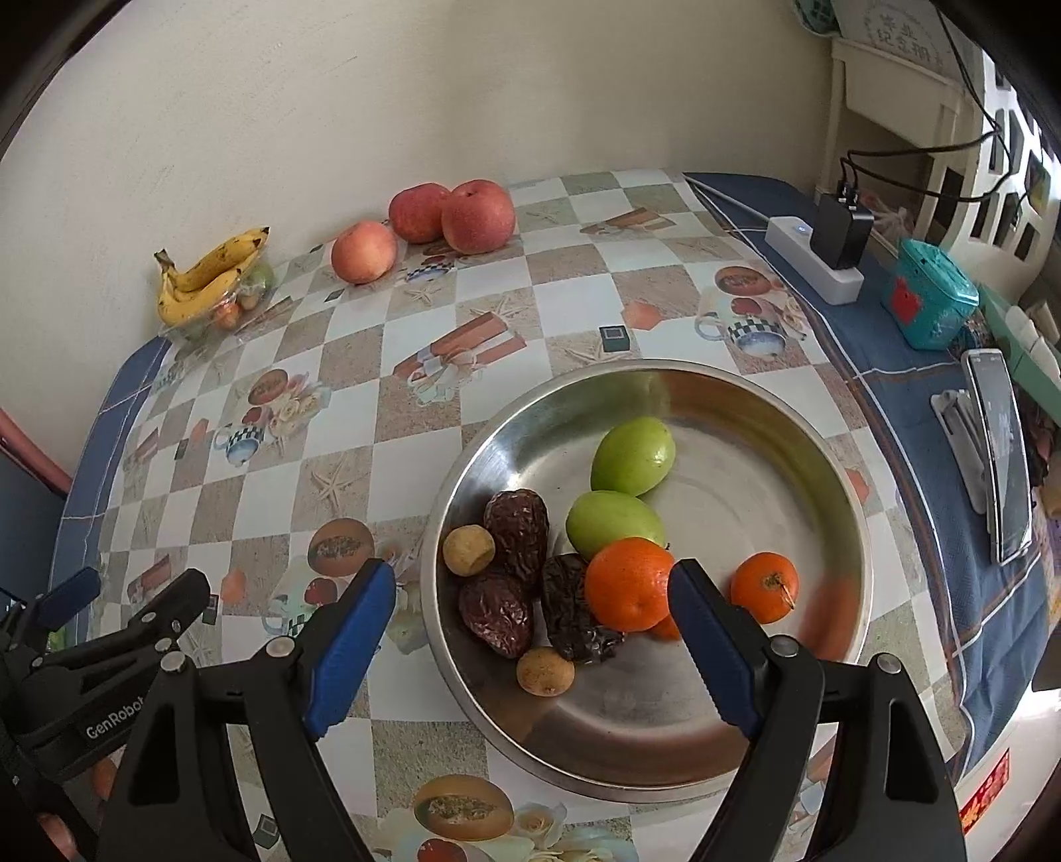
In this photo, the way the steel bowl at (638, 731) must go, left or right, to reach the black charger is right.
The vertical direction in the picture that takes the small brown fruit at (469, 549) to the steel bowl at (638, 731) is down.
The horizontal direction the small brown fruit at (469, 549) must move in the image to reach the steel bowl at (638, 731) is right.
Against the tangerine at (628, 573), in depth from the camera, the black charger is farther.
